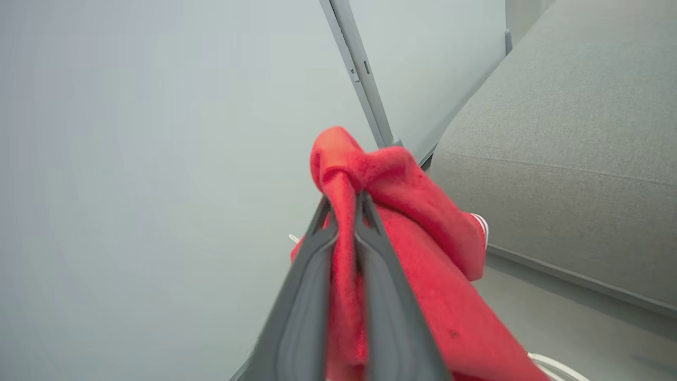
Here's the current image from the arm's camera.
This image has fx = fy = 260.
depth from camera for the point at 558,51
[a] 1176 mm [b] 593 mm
[b] 593 mm
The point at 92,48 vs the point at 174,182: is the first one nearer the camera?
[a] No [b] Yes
[b] Yes
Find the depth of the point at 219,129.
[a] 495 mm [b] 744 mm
[a] 495 mm
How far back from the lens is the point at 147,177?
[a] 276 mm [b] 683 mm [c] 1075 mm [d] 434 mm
[d] 434 mm
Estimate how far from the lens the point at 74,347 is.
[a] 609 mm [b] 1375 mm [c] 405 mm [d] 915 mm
[c] 405 mm
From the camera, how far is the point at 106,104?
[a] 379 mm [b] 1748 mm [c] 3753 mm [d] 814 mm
[a] 379 mm
